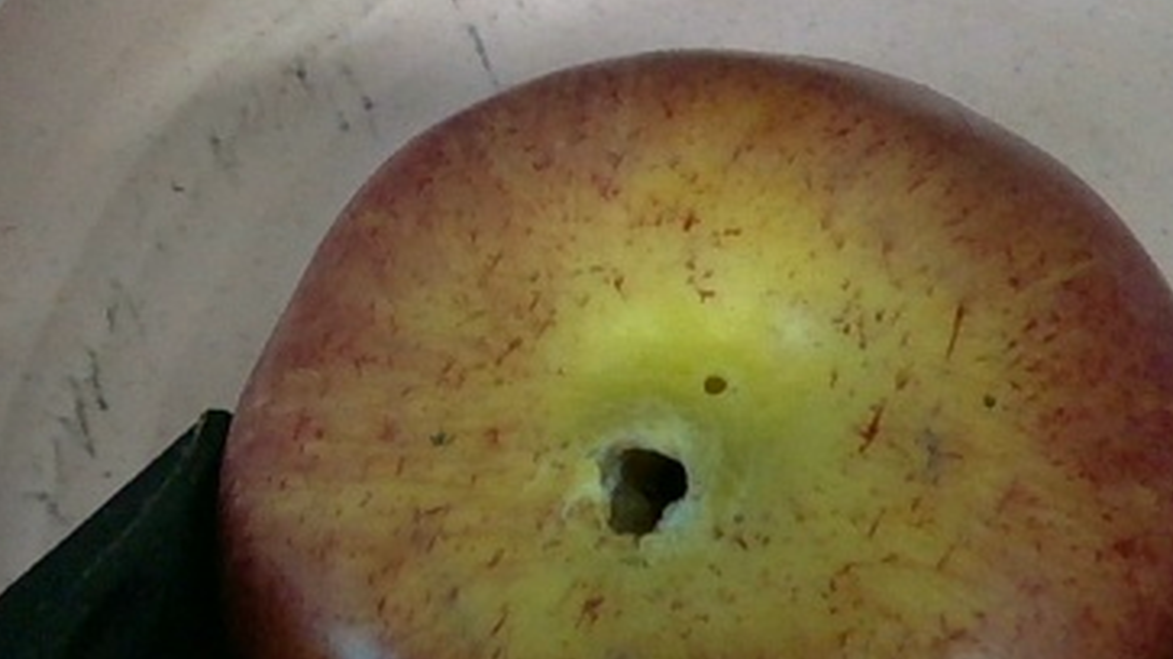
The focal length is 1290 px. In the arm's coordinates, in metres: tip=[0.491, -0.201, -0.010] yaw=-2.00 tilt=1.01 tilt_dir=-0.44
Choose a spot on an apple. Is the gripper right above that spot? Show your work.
Apple: pixel (741, 547)
Spot straight below the gripper: (711, 464)
Gap right in the image: about -0.002 m
Gap up in the image: about -0.013 m
Image right, in the arm's axes = (cos(yaw), sin(yaw)) = (cos(-2.00), sin(-2.00)) = (-0.416, -0.909)
Image up, in the arm's axes = (-sin(yaw), cos(yaw)) = (0.909, -0.416)
Move = gap right * image right + gap up * image up = -0.002 * (-0.416, -0.909) + (-0.013) * (0.909, -0.416) = (-0.011, 0.007) m
New position = tip + move = (0.491, -0.201) + (-0.011, 0.007) = (0.480, -0.194) m
Length of the move = sqrt((-0.011)^2 + 0.007^2) = 0.013 m
Lined up (within 0.02 m)? 0.013 < 0.02, so yes
